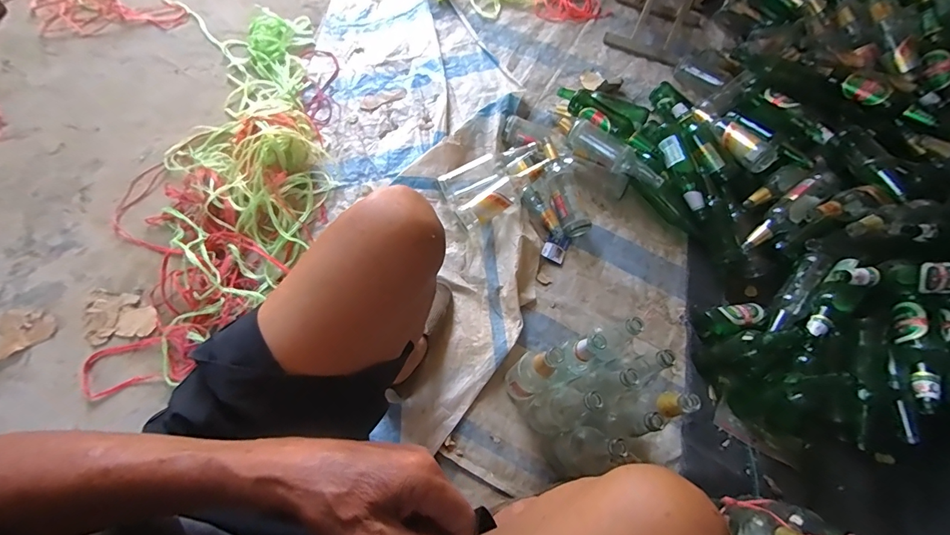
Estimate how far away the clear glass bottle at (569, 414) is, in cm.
70.4
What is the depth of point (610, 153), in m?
1.008
